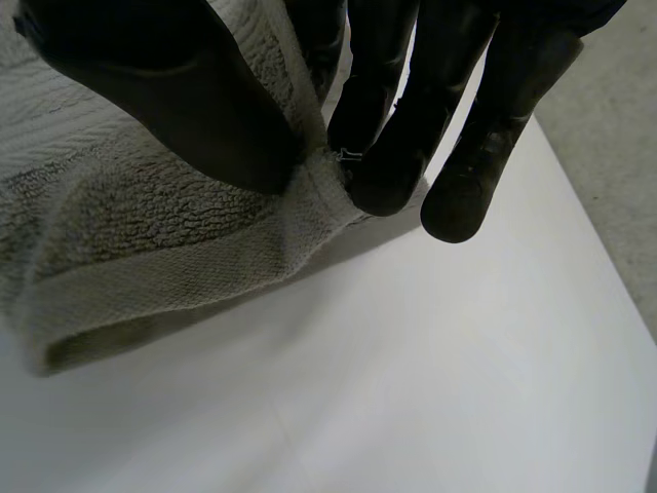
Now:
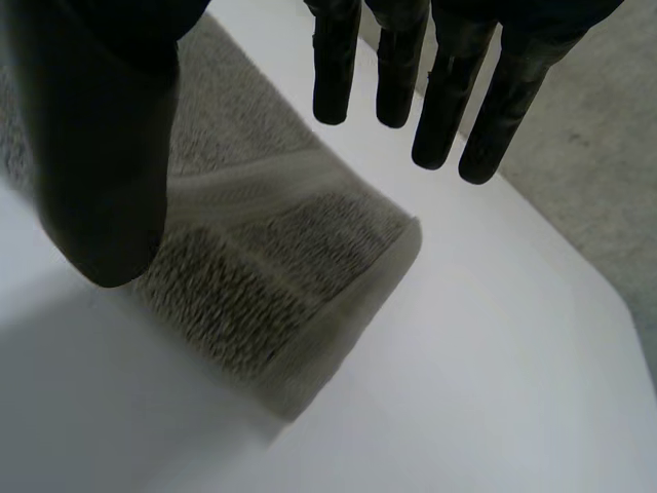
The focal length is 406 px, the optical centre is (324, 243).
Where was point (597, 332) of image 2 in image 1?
[604, 398]
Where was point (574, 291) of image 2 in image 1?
[599, 346]
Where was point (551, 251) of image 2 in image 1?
[595, 295]
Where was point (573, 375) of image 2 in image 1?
[540, 435]
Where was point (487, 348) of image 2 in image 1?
[443, 381]
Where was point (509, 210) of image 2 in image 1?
[565, 237]
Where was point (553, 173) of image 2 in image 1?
[639, 210]
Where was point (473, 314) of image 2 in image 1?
[445, 343]
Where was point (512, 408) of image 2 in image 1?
[441, 449]
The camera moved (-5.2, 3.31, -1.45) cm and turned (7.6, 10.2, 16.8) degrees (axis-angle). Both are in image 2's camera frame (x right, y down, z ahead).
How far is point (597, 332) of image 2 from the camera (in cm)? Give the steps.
Match in image 1: (604, 398)
Lens distortion: small
With the camera's turn undone = (604, 398) rotated by (-7.6, -10.2, -16.8) degrees = (555, 368)
Shift in x = 555 - 597 = -42 px
Pixels from centre = 555 - 324 = 231 px
Depth = (focal length * move right - pixels from centre * move ahead) / shift = (406 * (-5.2) - 231 * (-1.45)) / (-42) = (-2111.2 - (-334.95)) / (-42) = -1776.25 / (-42) = 42.3 cm
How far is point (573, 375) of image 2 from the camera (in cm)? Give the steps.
Match in image 1: (540, 435)
Lens distortion: small
With the camera's turn undone = (540, 435) rotated by (-7.6, -10.2, -16.8) degrees = (516, 424)
Shift in x = 516 - 573 = -57 px
Pixels from centre = 516 - 324 = 192 px
Depth = (focal length * move right - pixels from centre * move ahead) / shift = (406 * (-5.2) - 192 * (-1.45)) / (-57) = (-2111.2 - (-278.4)) / (-57) = -1832.8 / (-57) = 32.2 cm
